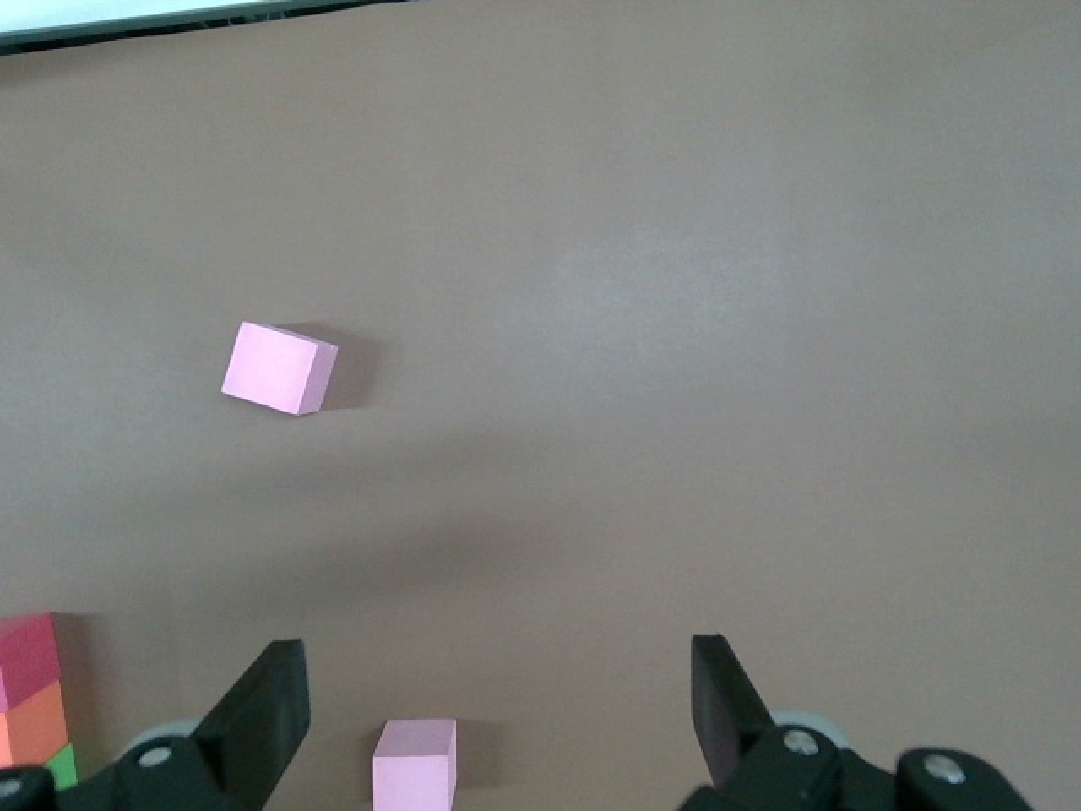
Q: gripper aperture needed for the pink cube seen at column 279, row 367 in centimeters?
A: approx. 7.6 centimeters
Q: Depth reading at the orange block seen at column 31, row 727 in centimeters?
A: approx. 54.7 centimeters
